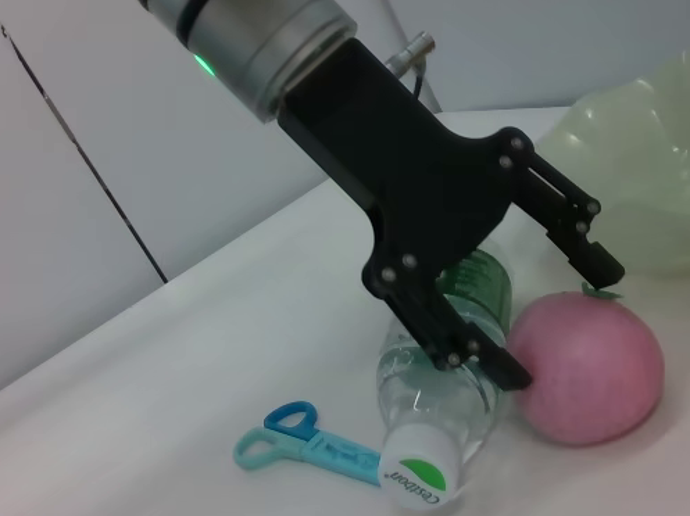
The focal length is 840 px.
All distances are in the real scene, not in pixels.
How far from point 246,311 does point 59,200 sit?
0.27 metres

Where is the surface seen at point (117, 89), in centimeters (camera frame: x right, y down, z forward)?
(-22.4, -16.6, 83.3)

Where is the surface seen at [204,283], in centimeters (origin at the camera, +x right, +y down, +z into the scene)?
(-13.1, 2.4, 78.9)

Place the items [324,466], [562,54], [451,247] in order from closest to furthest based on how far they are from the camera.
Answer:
[451,247]
[324,466]
[562,54]

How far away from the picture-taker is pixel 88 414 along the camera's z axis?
64.5cm

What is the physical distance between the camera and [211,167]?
2.894 ft

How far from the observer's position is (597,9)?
66.8 centimetres

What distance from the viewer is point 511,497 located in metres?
0.35

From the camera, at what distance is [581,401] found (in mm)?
332

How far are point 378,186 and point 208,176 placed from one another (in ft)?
1.93

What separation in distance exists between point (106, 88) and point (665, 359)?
2.055 feet

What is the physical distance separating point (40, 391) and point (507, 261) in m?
0.44

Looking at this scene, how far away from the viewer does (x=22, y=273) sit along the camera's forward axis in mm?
816

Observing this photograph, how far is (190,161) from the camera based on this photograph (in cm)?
87.3

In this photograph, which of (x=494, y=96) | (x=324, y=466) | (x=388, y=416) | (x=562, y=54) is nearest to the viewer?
(x=388, y=416)

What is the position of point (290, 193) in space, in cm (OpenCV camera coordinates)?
(-5.9, -7.1, 91.8)

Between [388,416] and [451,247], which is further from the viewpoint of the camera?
[388,416]

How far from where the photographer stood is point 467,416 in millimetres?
358

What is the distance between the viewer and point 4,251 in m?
0.81

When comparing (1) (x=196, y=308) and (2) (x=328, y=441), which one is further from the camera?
(1) (x=196, y=308)

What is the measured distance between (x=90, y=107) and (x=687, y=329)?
0.62 m

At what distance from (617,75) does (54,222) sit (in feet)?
1.76

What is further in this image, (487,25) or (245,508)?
(487,25)
